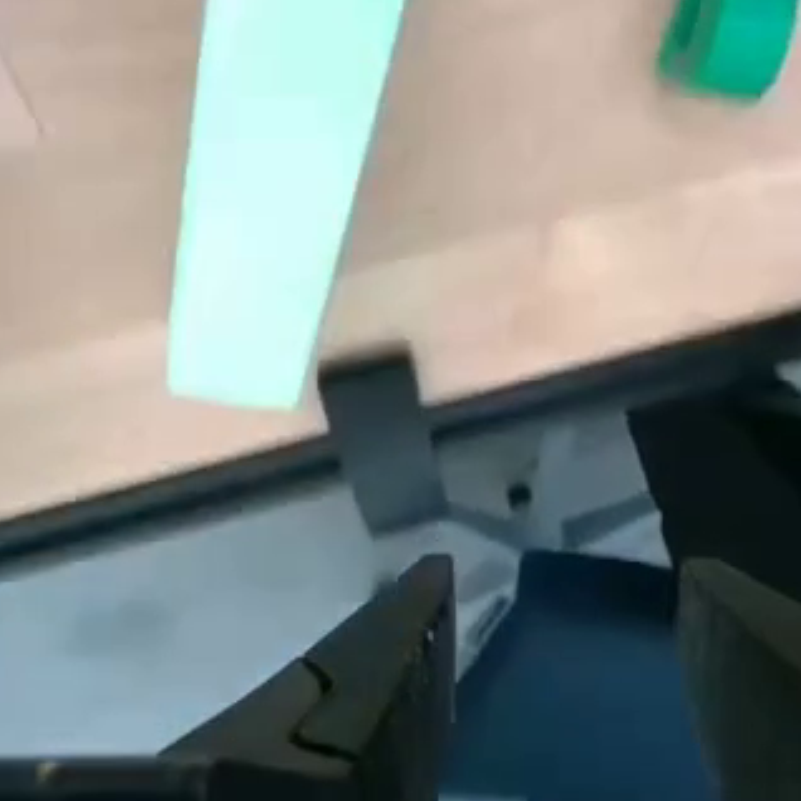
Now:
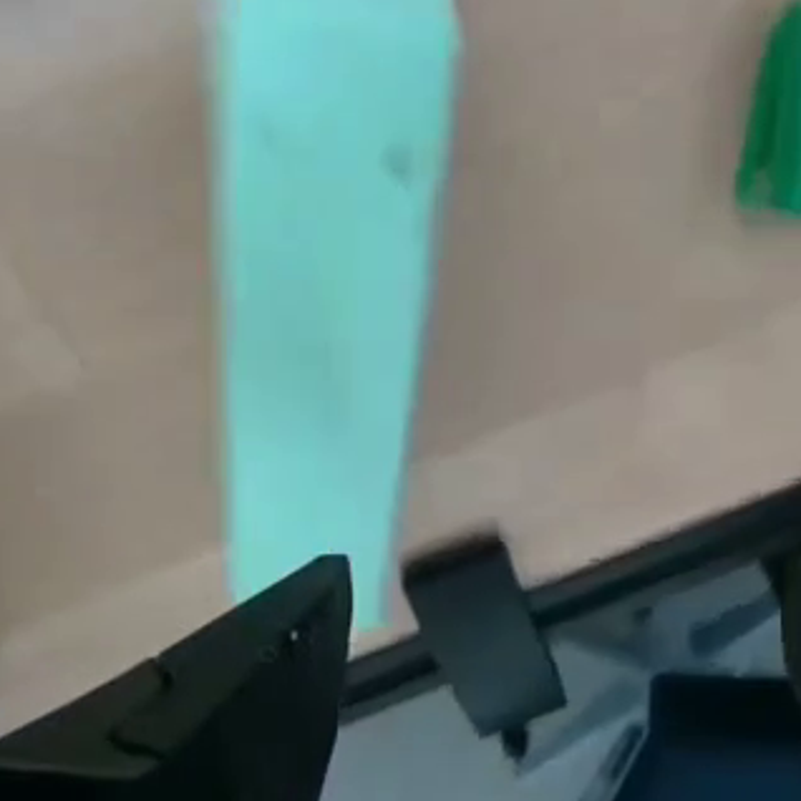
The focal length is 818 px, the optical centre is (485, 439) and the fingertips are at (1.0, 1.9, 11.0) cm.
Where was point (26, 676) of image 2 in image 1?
out of view
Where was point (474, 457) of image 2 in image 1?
[395, 273]
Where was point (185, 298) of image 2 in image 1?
[148, 80]
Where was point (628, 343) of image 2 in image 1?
[542, 189]
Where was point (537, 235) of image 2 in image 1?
[477, 73]
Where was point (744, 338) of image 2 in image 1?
[644, 201]
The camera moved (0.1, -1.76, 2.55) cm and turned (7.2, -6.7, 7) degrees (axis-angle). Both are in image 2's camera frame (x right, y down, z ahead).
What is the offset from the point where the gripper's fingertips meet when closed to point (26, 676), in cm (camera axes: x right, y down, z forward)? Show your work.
In image 1: out of view, so can't triangulate
Estimated depth ≈ 19.5 cm
Right of the camera ≈ -11.1 cm
Down from the camera ≈ 5.7 cm
Offset = (right, down, depth) - fingertips = (-11.1, 5.7, 19.5) - (1.0, 1.9, 11.0) = (-12.1, 3.8, 8.5) cm
If I closed now, would that point be between the fingertips? no
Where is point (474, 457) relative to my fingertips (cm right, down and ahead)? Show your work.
In image 1: (395, 273)
Lens distortion: small
Corrected for the turn = (395, 273) rotated by (-7.2, 6.7, -7) degrees = (479, 385)
Shift in y = 385 - 457 = -72 px
Pixels from centre = 385 - 439 = -54 px
Depth = (focal length × move down - pixels from centre × move ahead) / shift = (818 × (-1.76) - (-54) × 2.55) / (-72) = (-1439.68 - (-137.7)) / (-72) = -1301.98 / (-72) = 18.1 cm
Right of the camera = (x - centre x) × depth / focal length = (474 - 485) × 18.1 / 818 = -0.2 cm
Down from the camera = (y - centre y) × depth / focal length = (457 - 439) × 18.1 / 818 = 0.4 cm
Offset = (right, down, depth) - fingertips = (-0.2, 0.4, 18.1) - (1.0, 1.9, 11.0) = (-1.2, -1.5, 7.1) cm
If I closed now, would that point be between the fingertips? no
